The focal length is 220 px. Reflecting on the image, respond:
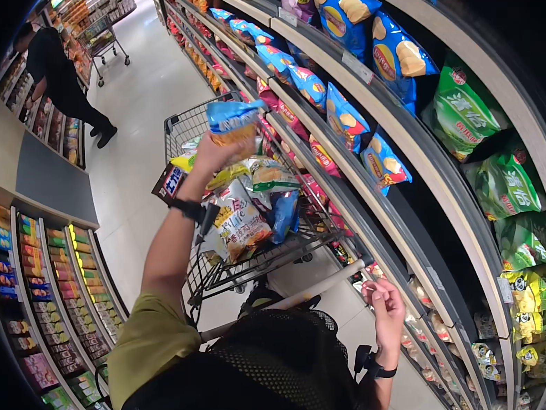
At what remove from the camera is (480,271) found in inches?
12.00

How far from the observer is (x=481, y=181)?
0.264 meters

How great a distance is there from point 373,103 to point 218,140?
35.2cm

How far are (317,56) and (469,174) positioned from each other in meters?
0.452

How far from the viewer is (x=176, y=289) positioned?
0.333 m

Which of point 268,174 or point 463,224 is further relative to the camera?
point 268,174

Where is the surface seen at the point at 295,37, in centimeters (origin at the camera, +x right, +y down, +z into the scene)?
(4.5, -45.0, 44.6)

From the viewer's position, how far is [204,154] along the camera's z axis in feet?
1.375

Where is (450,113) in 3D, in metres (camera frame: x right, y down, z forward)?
(0.301, -0.159, 0.250)

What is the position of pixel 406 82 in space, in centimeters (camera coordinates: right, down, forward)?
(22.9, -21.7, 27.8)

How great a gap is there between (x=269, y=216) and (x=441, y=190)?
0.531 metres

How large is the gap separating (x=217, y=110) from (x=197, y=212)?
217 mm

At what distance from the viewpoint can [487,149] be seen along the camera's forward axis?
0.310 m

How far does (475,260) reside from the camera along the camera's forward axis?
12.24 inches

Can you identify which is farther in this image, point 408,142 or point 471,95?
point 408,142

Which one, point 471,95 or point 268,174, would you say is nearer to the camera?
point 471,95

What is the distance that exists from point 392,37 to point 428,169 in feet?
0.892

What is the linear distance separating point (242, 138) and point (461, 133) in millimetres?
456

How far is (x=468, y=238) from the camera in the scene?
316 mm

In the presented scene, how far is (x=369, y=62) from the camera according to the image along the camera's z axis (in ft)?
1.156

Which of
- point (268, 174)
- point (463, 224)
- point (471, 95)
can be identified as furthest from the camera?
point (268, 174)

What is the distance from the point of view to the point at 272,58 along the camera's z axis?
1.816ft

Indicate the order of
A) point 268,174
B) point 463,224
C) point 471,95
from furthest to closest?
point 268,174 > point 463,224 > point 471,95
